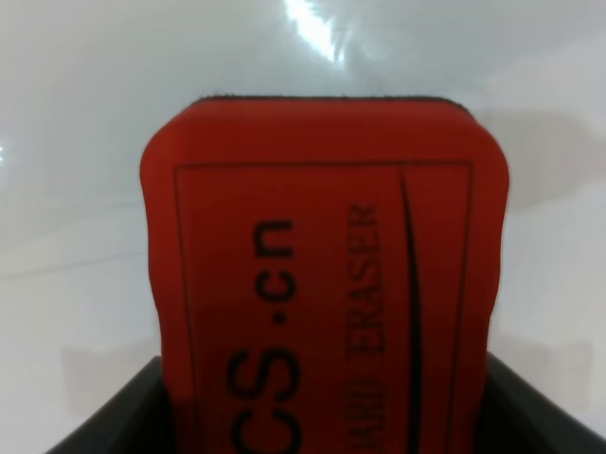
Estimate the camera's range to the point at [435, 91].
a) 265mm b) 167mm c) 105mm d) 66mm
b
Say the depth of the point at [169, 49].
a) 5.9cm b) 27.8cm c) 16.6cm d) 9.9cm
c
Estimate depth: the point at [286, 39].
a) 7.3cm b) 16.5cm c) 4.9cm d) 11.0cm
b
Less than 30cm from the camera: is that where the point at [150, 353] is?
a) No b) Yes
b
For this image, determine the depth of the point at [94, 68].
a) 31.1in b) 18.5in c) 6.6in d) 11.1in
c
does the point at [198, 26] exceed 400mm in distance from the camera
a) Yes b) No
b
